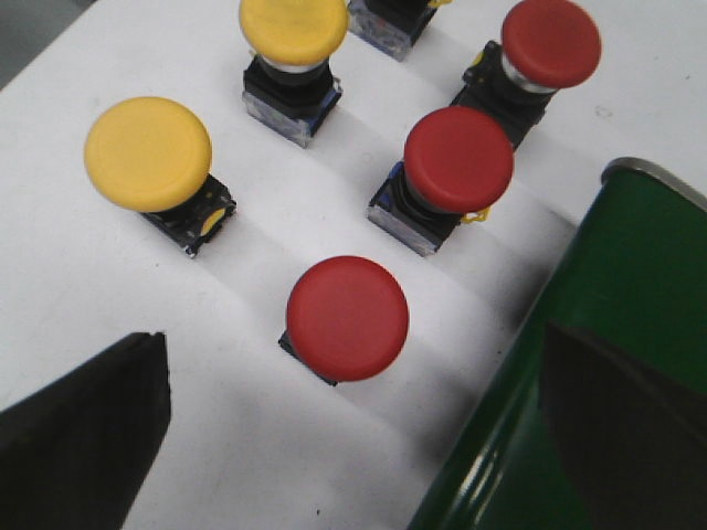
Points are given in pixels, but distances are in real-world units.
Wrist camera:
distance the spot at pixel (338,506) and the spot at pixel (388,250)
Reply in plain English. The segment joining the spot at pixel (338,506) and the spot at pixel (388,250) has a length of 11.0 centimetres.
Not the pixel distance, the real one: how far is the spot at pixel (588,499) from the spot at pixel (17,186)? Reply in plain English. In the real scene, the spot at pixel (588,499) and the spot at pixel (17,186) are separated by 24.4 centimetres, point to point.
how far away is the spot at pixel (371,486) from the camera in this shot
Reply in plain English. Measured from the camera, the spot at pixel (371,486) is 22.5 centimetres away.
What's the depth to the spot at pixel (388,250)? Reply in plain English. The spot at pixel (388,250) is at a depth of 25.0 centimetres.
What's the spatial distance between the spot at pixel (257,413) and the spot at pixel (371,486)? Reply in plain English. Straight-line distance, the spot at pixel (257,413) to the spot at pixel (371,486): 5.6 centimetres.
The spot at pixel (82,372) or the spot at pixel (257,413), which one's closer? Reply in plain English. Looking at the spot at pixel (257,413) and the spot at pixel (82,372), what sits nearer the lens is the spot at pixel (82,372).
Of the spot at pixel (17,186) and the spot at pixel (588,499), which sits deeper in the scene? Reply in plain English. Checking the spot at pixel (17,186) against the spot at pixel (588,499), the farther from the camera turns out to be the spot at pixel (17,186).
